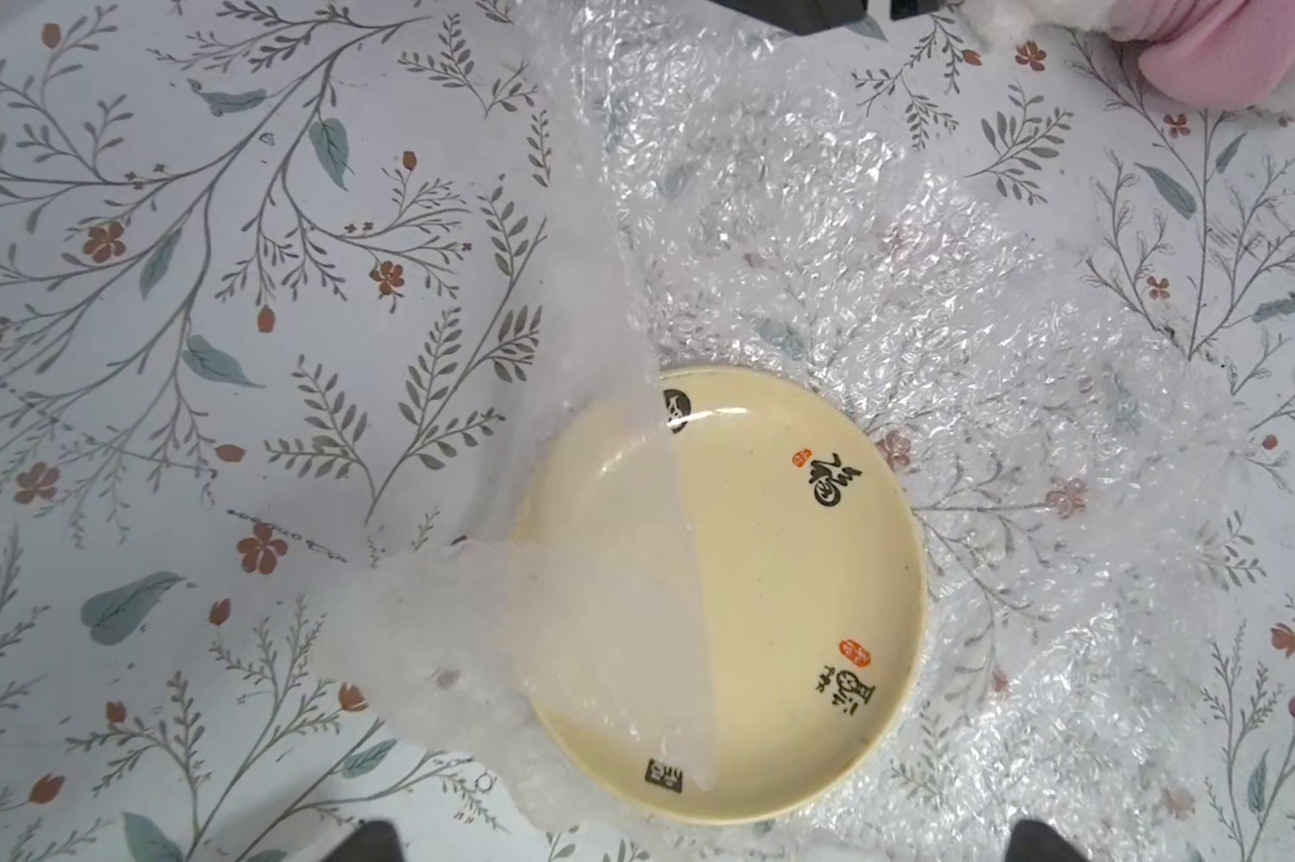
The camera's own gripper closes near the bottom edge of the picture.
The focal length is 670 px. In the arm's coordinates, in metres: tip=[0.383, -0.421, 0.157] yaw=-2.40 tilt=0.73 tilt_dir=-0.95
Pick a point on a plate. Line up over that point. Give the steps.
Plate: at (797, 598)
Going straight down, the gripper lands at: (672, 738)
Offset right in the picture ~ 0.046 m
Offset up in the picture ~ 0.046 m
Picture right, in the arm's axes = (cos(yaw), sin(yaw)) = (cos(-2.40), sin(-2.40)) = (-0.737, -0.675)
Picture up, in the arm's axes = (-sin(yaw), cos(yaw)) = (0.675, -0.737)
Move = offset right * picture right + offset up * picture up = 0.046 * (-0.737, -0.675) + 0.046 * (0.675, -0.737) = (-0.003, -0.065) m
Goal = tip + move = (0.383, -0.421) + (-0.003, -0.065) = (0.380, -0.486) m
Length of the move = sqrt((-0.003)**2 + (-0.065)**2) = 0.065 m
Already lined up (within 0.02 m)? 0.065 >= 0.02, so no
